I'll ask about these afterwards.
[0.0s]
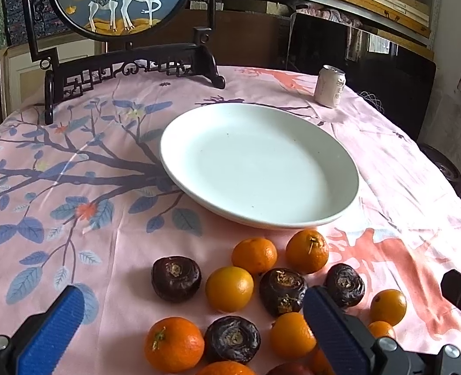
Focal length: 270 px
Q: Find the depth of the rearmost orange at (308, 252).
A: Roughly 0.219 m.
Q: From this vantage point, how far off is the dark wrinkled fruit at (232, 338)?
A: Roughly 0.165 m.
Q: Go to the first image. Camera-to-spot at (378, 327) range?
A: Roughly 0.171 m.
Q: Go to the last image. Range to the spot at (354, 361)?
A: Roughly 0.065 m.
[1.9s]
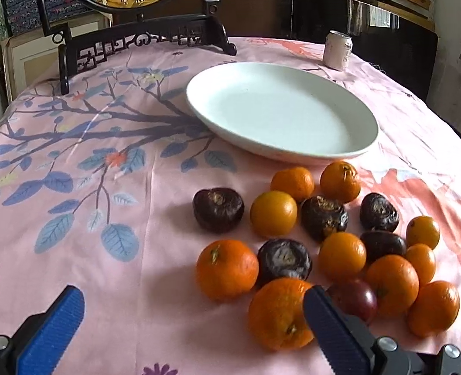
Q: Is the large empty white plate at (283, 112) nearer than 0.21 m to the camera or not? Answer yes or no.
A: No.
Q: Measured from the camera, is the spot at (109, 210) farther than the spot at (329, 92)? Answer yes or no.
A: No.
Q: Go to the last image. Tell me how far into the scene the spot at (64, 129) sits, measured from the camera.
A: Roughly 0.316 m.
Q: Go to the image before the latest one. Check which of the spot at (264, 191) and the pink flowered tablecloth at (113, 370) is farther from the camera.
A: The spot at (264, 191).
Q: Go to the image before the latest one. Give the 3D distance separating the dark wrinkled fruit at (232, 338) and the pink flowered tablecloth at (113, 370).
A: Roughly 0.090 m.
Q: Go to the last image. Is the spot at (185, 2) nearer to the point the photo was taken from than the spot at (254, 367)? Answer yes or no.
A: No.
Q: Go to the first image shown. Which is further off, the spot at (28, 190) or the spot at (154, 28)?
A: The spot at (154, 28).
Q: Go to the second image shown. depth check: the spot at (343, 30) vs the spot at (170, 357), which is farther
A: The spot at (343, 30).
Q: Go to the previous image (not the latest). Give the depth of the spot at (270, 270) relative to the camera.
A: Roughly 0.218 m.
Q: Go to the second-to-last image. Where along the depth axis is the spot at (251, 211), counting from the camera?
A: Roughly 0.279 m.
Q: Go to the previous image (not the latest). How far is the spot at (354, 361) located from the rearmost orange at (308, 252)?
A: Roughly 0.156 m.
